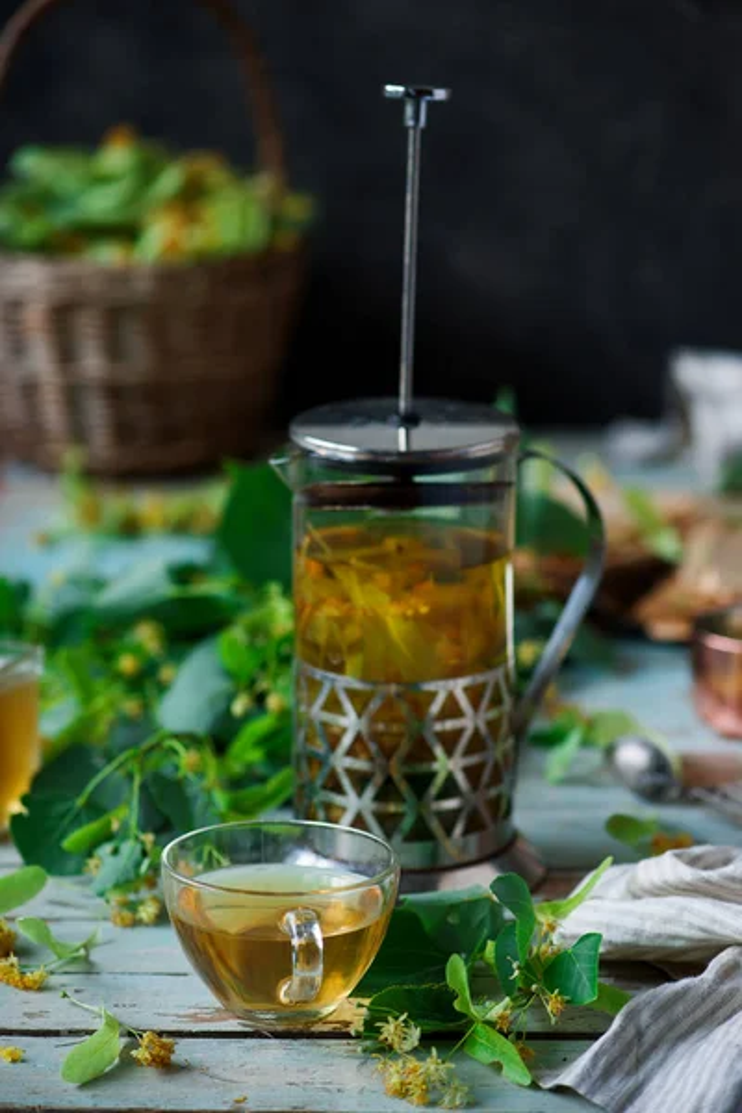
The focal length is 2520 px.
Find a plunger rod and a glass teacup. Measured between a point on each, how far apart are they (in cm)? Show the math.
Plunger rod: pixel (410, 230), depth ≈ 92.2 cm
Glass teacup: pixel (281, 913), depth ≈ 81.6 cm
Difference across the image ≈ 23.9 cm
Depth difference = 92.2 − 81.6 = 10.6 cm
Distance = √(difference across the image² + depth difference²) = √(23.9² + 10.6²) = 26.1 cm
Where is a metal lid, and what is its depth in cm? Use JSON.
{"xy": [407, 436], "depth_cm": 90.5}
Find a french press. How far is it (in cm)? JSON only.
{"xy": [414, 614], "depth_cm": 90.8}
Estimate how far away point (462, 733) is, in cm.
92.8
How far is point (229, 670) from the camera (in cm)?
106.4
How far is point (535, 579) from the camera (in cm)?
125.2
